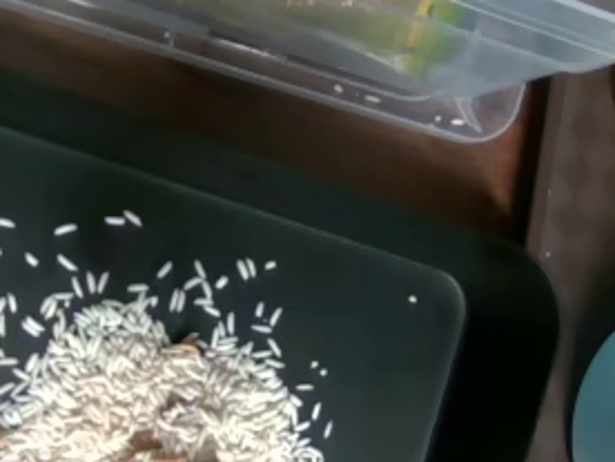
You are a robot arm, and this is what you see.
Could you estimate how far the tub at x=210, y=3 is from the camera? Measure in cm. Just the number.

22.4

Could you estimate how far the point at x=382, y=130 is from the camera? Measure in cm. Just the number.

25.8

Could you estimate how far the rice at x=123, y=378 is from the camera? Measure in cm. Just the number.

22.3

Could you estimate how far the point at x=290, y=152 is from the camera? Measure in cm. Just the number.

24.7

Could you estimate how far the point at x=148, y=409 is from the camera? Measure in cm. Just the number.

22.4

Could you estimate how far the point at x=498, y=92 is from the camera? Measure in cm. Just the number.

26.0

